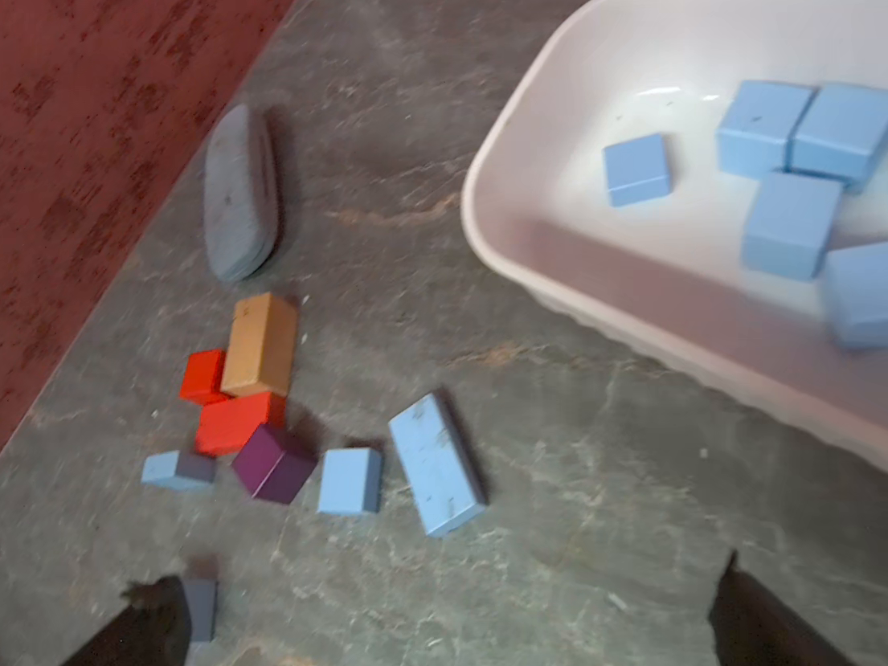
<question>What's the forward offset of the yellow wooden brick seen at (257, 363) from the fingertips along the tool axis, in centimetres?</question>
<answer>22.0 cm</answer>
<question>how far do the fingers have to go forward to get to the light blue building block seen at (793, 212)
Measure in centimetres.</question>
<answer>15.4 cm</answer>
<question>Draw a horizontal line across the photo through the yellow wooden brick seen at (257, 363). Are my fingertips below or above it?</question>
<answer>Below</answer>
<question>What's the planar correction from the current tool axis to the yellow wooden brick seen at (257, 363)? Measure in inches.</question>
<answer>4.6 in left, 3.6 in down</answer>
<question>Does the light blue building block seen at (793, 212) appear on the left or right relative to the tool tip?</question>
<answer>Right</answer>
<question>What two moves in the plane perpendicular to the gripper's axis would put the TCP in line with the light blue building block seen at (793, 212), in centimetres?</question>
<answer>14.3 cm right, 2.0 cm up</answer>
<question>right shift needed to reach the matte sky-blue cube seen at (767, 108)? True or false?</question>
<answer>True</answer>
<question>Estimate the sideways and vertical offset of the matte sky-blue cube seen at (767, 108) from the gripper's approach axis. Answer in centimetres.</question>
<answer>14.6 cm right, 5.2 cm up</answer>
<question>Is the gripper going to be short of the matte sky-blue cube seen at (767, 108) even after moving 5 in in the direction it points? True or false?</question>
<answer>True</answer>
